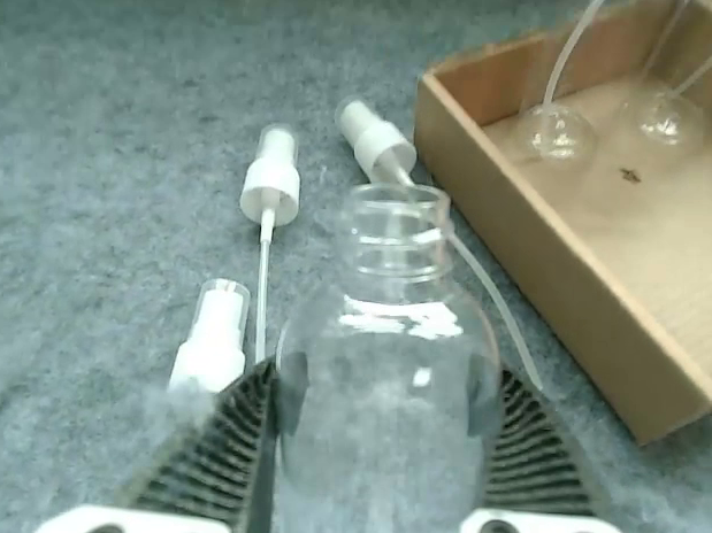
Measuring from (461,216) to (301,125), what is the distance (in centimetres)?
9.0

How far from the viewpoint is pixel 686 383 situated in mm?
142

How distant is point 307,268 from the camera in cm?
20.7

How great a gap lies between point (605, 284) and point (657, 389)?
3.4 centimetres

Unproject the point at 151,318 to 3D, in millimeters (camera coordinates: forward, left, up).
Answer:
(194, 76, -19)

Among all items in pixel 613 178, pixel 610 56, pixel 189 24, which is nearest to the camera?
pixel 613 178

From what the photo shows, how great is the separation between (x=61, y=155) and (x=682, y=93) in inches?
11.74

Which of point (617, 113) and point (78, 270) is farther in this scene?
point (617, 113)

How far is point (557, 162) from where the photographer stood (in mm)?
238

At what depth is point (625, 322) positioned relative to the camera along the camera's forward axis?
0.506 ft

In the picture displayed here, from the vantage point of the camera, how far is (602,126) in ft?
0.822

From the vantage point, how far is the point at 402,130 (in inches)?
9.83

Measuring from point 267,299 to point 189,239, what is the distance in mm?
44

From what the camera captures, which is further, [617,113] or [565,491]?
[617,113]

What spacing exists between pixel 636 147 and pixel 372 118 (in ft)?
0.418

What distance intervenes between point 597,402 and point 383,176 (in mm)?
120

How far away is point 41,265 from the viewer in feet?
0.676

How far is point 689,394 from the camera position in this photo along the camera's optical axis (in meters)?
0.142

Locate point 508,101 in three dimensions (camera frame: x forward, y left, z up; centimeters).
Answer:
(24.4, -7.2, 7.8)

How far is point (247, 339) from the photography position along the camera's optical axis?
0.190 meters

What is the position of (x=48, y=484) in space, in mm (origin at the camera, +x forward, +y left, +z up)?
(164, 96, -68)

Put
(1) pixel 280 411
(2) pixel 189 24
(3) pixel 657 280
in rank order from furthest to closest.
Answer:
1. (2) pixel 189 24
2. (3) pixel 657 280
3. (1) pixel 280 411

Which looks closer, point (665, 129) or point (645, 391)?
point (645, 391)
